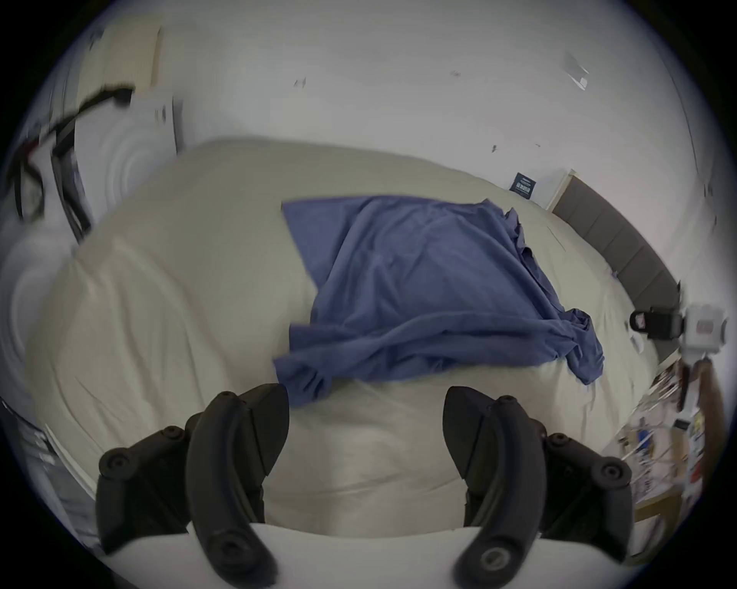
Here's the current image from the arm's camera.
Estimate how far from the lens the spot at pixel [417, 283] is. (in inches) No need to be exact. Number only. 11
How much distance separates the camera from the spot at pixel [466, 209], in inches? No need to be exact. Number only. 18
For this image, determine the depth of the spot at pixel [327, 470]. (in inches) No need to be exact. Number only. 6
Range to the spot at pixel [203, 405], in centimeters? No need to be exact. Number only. 15
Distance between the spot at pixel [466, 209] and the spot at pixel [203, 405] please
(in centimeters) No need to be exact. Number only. 58
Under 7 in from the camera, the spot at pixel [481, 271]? nope
